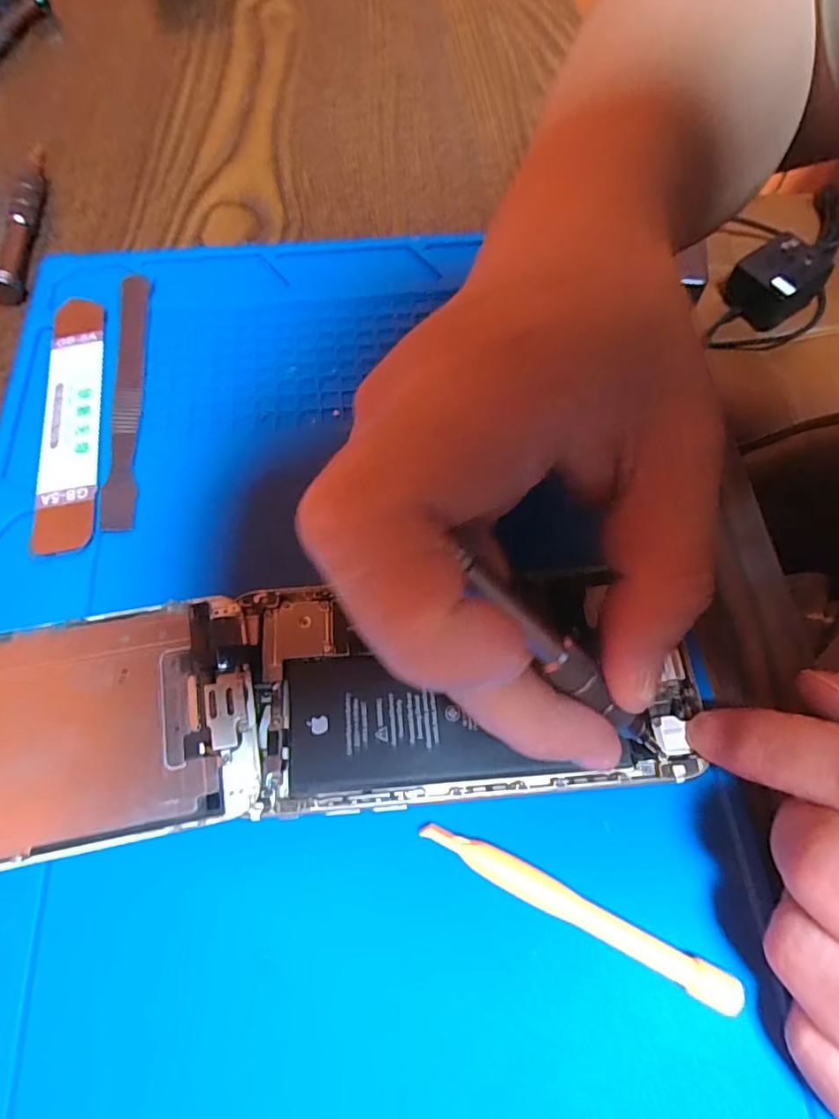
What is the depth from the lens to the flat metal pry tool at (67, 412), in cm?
20.1
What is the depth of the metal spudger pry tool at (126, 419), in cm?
20.7
